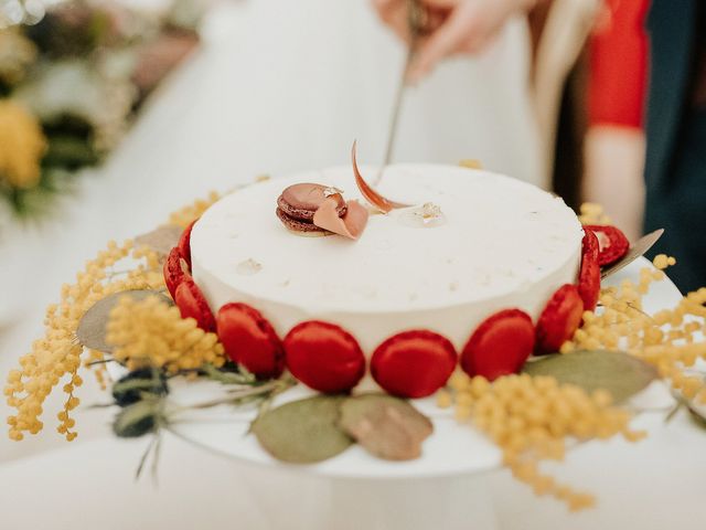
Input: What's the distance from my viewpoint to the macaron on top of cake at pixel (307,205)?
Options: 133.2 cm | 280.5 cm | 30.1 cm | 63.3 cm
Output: 63.3 cm
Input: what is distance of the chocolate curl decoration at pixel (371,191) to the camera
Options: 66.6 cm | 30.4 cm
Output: 66.6 cm
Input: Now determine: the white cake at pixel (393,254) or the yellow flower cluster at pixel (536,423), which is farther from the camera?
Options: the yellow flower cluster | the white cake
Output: the white cake
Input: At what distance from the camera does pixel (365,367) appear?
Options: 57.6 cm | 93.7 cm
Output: 57.6 cm
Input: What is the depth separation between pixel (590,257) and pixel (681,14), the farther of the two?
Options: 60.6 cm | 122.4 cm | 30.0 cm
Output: 30.0 cm
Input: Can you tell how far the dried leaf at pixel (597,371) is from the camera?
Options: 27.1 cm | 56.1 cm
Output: 56.1 cm
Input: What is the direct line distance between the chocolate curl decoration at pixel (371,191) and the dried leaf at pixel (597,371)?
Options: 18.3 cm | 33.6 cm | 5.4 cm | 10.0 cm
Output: 18.3 cm
